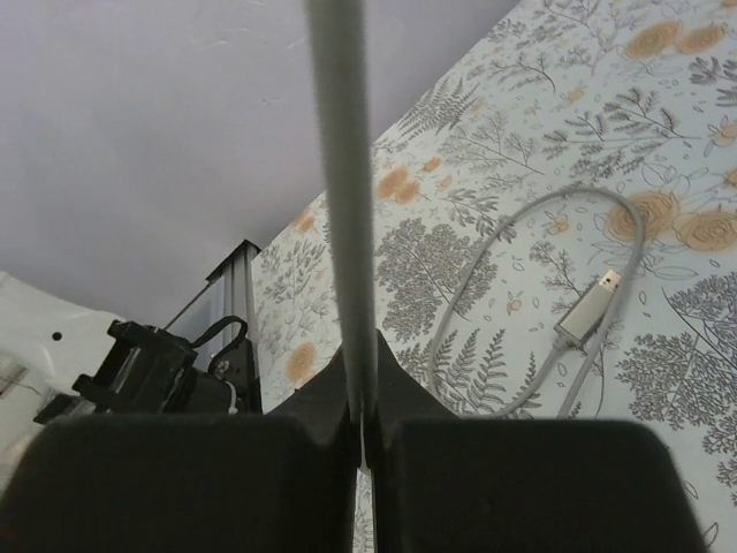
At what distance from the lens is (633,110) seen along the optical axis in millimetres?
331

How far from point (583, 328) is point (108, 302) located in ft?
2.234

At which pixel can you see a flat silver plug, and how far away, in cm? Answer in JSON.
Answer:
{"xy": [586, 311], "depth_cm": 26.6}

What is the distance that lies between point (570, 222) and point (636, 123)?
0.091 m

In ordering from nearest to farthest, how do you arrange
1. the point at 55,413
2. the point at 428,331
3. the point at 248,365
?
1. the point at 428,331
2. the point at 248,365
3. the point at 55,413

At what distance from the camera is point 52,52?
0.504m

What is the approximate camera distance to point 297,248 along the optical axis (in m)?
0.575

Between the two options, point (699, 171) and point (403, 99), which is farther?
point (403, 99)

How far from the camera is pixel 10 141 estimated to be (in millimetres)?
541

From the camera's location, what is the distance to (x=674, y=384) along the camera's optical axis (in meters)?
0.217

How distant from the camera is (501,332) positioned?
0.300 metres

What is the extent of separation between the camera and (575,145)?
13.84 inches

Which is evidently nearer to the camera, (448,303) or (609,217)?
(609,217)

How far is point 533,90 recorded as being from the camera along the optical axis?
0.429 m

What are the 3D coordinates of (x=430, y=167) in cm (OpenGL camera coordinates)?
(6.4, 12.0, -47.5)

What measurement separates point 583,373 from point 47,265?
2.293 ft

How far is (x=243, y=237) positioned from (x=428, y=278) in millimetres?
398

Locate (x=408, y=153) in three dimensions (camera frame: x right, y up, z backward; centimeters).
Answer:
(4.5, 14.7, -52.2)
